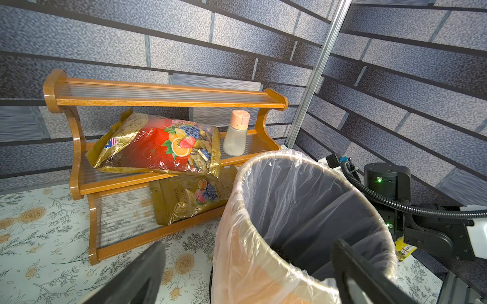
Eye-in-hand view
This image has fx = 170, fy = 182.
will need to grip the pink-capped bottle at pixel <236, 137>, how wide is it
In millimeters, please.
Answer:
About 54mm.
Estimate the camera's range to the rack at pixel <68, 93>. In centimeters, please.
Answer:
I'd say 26cm.
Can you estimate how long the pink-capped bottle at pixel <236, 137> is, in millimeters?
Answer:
121mm, roughly.
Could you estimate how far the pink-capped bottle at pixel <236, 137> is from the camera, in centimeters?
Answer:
It's roughly 46cm from the lens.
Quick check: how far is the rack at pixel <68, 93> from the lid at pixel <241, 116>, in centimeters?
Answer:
Around 31cm, point to point.
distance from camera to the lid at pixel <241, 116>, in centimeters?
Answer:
Somewhere near 43cm.
